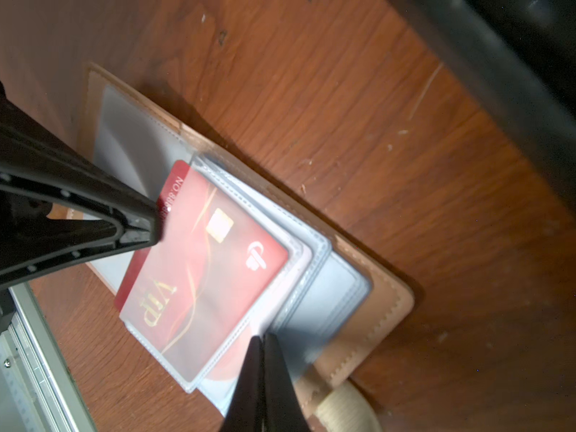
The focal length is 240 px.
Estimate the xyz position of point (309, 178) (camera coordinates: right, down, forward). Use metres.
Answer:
(0.007, -0.012, 0.086)

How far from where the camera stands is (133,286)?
11.3 centimetres

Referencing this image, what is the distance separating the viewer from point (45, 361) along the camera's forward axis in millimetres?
217

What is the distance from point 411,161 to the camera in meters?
0.074

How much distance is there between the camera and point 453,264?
0.244 feet

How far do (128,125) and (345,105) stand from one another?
3.92 inches

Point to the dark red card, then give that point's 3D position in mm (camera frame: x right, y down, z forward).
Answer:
(208, 262), at (-33, 17, 96)

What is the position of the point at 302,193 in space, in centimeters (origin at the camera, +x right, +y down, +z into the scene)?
(0.5, -0.8, 8.8)

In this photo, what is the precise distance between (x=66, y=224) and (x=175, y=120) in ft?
0.219

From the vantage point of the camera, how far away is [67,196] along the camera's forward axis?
8.0cm

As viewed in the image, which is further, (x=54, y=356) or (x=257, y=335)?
(x=54, y=356)

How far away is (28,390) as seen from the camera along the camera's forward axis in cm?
23.7

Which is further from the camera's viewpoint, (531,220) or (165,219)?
(165,219)

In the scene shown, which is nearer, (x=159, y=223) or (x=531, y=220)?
(x=531, y=220)

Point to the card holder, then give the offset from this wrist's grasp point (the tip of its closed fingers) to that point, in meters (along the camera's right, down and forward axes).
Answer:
(380,299), offset (0.039, -0.024, -0.014)

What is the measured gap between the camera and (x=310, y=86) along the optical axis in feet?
0.264

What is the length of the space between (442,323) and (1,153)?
144 mm

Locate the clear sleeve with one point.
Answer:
(300,262)

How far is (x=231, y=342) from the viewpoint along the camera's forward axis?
9.9 centimetres

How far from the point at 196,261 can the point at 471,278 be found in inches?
3.63
